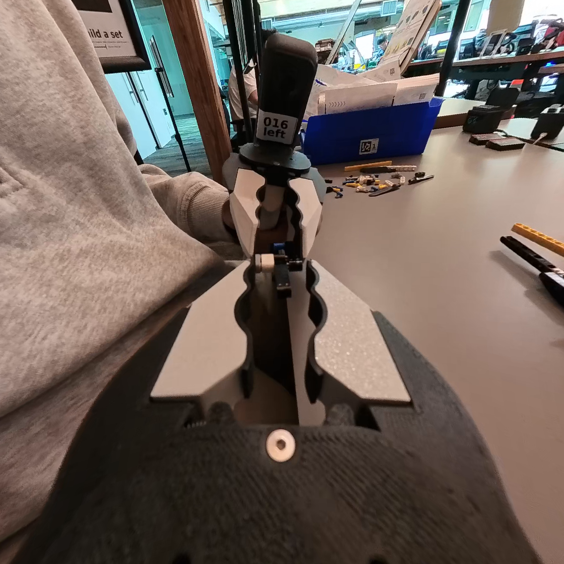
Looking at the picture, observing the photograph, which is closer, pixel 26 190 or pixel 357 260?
pixel 26 190

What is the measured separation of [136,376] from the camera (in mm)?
68

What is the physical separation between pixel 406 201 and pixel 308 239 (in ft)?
0.998

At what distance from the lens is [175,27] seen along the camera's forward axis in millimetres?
1355

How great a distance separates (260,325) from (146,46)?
6.270 m

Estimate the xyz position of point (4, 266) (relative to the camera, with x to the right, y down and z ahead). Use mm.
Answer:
(-159, -9, 136)

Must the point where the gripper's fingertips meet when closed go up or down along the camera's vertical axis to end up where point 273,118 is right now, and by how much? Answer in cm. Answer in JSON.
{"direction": "up", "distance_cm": 14.3}

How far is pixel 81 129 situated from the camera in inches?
7.66

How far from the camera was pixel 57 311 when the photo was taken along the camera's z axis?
14.3 centimetres

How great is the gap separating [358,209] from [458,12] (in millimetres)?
1596

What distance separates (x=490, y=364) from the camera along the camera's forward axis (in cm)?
17.7

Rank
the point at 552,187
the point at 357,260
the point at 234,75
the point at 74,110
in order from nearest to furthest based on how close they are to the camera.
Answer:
the point at 74,110 → the point at 357,260 → the point at 552,187 → the point at 234,75

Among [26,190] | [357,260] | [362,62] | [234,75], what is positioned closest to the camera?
[26,190]

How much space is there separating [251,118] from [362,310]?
2.124m

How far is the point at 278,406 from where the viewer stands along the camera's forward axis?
179mm

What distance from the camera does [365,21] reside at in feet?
15.570

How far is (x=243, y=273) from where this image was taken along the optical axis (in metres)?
0.116

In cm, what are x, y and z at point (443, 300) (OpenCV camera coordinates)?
(15.5, 1.8, 22.7)

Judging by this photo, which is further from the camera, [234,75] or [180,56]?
[234,75]

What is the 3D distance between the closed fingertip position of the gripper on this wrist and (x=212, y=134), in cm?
195.3

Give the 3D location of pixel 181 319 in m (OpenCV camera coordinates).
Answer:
(-0.038, 0.014, 0.088)

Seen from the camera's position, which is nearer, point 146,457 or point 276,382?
point 146,457

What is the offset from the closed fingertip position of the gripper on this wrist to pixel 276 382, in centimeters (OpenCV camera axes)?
(-0.5, 9.7, 4.0)

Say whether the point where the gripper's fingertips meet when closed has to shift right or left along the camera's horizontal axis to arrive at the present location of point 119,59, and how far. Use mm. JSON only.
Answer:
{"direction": "left", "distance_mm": 348}

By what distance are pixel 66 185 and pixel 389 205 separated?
39.8 centimetres

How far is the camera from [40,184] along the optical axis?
169mm

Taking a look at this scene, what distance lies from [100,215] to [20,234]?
58mm
